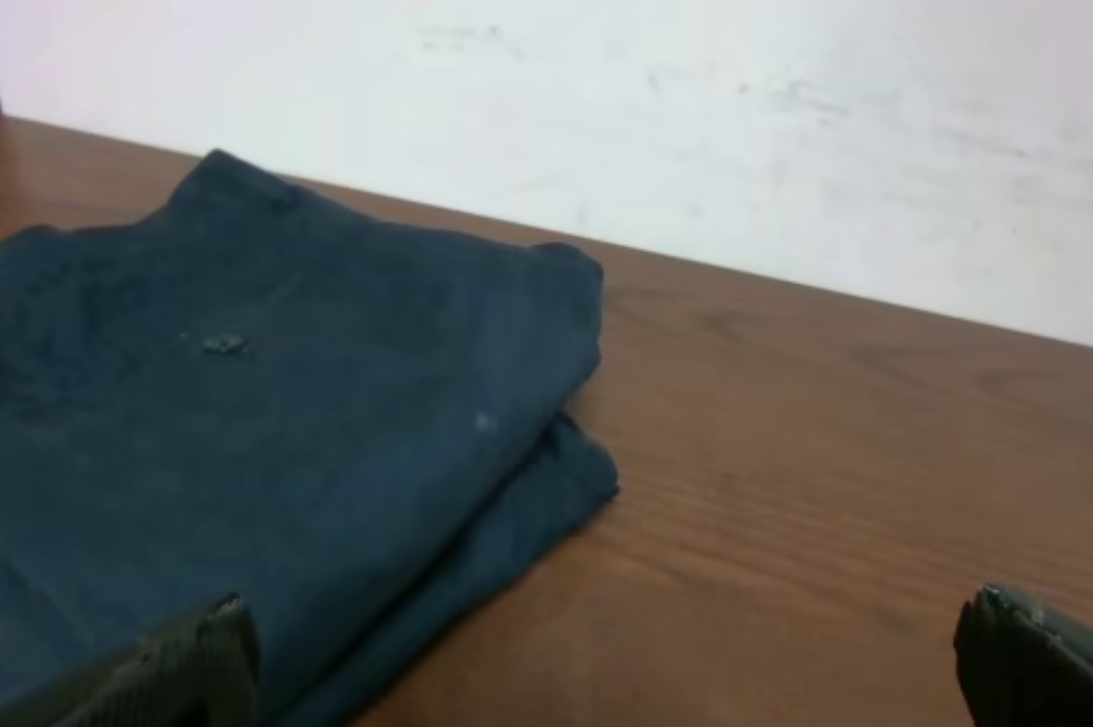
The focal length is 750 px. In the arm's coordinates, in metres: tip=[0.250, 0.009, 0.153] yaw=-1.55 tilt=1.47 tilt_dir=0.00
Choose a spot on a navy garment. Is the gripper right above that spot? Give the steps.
Navy garment: pixel (218, 398)
Going straight down, the gripper lands: below the picture
Gap right in the picture ≈ -0.122 m
Gap up in the picture ≈ 0.153 m
Picture right, in the arm's axes = (cos(yaw), sin(yaw)) = (cos(-1.55), sin(-1.55)) = (0.021, -1.000)
Picture up, in the arm's axes = (-sin(yaw), cos(yaw)) = (1.000, 0.021)
Move = gap right · picture right + gap up · picture up = -0.122 · (0.021, -1.000) + 0.153 · (1.000, 0.021) = (0.150, 0.125) m
Target = tip + move = (0.250, 0.009) + (0.150, 0.125) = (0.400, 0.134) m
Length of the move = √(0.150² + 0.125²) = 0.195 m
Lined up (within 0.02 m)? 0.195 ≥ 0.02, so no
